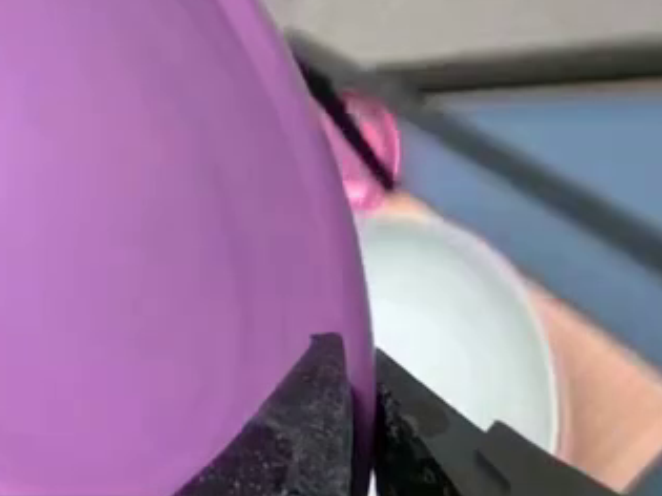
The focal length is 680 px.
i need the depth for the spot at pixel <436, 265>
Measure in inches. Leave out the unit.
12.6
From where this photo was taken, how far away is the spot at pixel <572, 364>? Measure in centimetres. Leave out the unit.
31.7
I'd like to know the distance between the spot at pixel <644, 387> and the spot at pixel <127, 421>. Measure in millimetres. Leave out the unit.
229
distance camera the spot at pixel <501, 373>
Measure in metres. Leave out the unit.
0.287
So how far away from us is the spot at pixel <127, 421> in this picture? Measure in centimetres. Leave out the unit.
16.0
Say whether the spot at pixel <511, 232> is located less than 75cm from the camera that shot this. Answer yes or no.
Yes.
